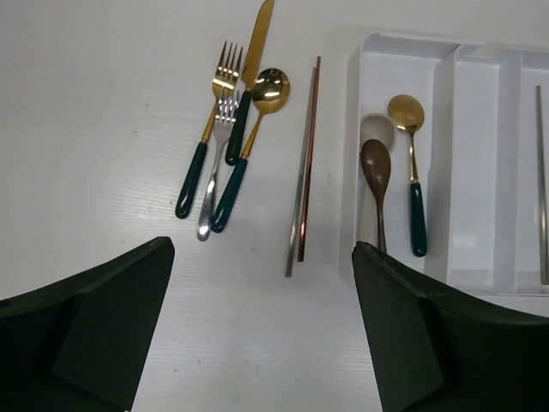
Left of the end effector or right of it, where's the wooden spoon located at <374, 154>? right
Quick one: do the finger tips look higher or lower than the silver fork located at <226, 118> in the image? lower
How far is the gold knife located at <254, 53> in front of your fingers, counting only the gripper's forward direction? 0.280 metres
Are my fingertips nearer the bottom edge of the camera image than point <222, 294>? no
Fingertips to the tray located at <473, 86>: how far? 0.372 metres
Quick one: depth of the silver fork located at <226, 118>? 0.363 metres
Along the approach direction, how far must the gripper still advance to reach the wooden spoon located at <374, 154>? 0.181 metres
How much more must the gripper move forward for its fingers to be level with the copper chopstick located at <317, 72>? 0.271 metres
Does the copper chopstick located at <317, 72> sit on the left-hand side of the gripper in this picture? no
